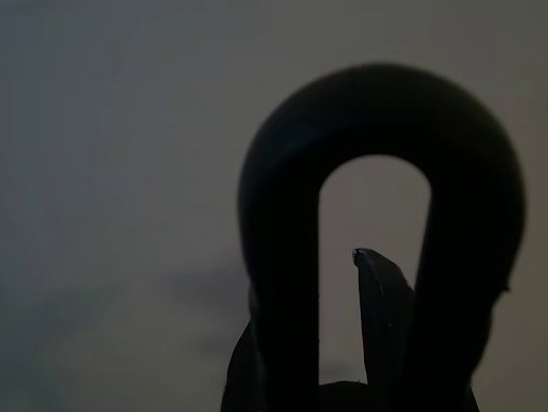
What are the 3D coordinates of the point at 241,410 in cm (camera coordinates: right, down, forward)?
(-0.5, 3.5, 7.4)

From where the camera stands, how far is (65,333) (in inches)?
11.83

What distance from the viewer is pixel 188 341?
0.30m

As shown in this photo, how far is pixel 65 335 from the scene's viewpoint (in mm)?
302

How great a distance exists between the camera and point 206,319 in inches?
11.24

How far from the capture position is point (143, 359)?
313 mm

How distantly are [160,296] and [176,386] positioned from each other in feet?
0.31

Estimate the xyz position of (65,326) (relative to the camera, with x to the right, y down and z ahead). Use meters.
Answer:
(-0.140, 0.081, 0.297)

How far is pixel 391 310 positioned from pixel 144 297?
0.22 meters

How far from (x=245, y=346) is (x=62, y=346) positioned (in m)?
0.28

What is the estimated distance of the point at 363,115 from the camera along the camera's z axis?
13.6 cm

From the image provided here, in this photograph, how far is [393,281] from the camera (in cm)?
9.0

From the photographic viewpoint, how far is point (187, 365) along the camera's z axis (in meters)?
0.31

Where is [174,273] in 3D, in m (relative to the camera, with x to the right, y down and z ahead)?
(-0.060, 0.041, 0.265)

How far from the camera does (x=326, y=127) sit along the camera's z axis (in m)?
0.12
